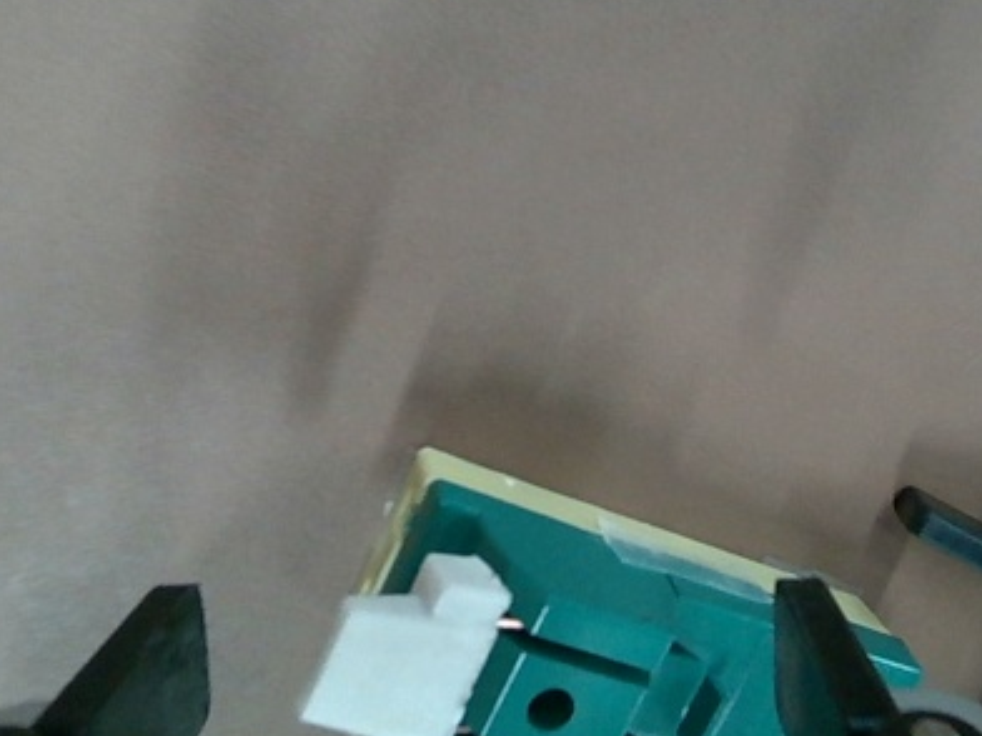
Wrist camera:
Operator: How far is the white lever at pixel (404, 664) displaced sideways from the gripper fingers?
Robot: Left by 1.4 cm.
